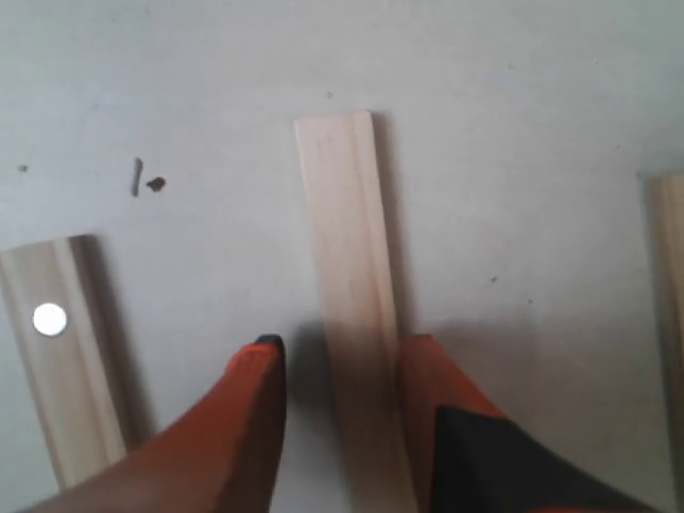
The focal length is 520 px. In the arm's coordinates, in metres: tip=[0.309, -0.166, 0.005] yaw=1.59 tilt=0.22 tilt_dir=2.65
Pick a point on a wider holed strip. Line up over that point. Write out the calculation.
Wider holed strip: pixel (60, 353)
Where the gripper would land: (346, 367)
Offset right in the image ~ -0.065 m
Offset up in the image ~ 0.003 m
Image right, in the arm's axes = (cos(yaw), sin(yaw)) = (cos(1.59), sin(1.59)) = (-0.019, 1.000)
Image up, in the arm's axes = (-sin(yaw), cos(yaw)) = (-1.000, -0.019)
Move = offset right * image right + offset up * image up = -0.065 * (-0.019, 1.000) + 0.003 * (-1.000, -0.019) = (-0.002, -0.065) m
Goal = tip + move = (0.309, -0.166) + (-0.002, -0.065) = (0.307, -0.231) m
Length of the move = sqrt((-0.002)**2 + (-0.065)**2) = 0.065 m
Lined up before the move (within 0.02 m)? 0.065 >= 0.02, so no
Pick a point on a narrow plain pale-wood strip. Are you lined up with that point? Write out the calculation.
Narrow plain pale-wood strip: pixel (344, 246)
Where the gripper would land: (346, 367)
Offset right in the image ~ 0.001 m
Offset up in the image ~ 0.027 m
Image right, in the arm's axes = (cos(yaw), sin(yaw)) = (cos(1.59), sin(1.59)) = (-0.019, 1.000)
Image up, in the arm's axes = (-sin(yaw), cos(yaw)) = (-1.000, -0.019)
Move = offset right * image right + offset up * image up = 0.001 * (-0.019, 1.000) + 0.027 * (-1.000, -0.019) = (-0.027, 0.000) m
Goal = tip + move = (0.309, -0.166) + (-0.027, 0.000) = (0.282, -0.166) m
Length of the move = sqrt((-0.027)**2 + 0.000**2) = 0.027 m
Lined up (within 0.02 m)? 0.027 >= 0.02, so no
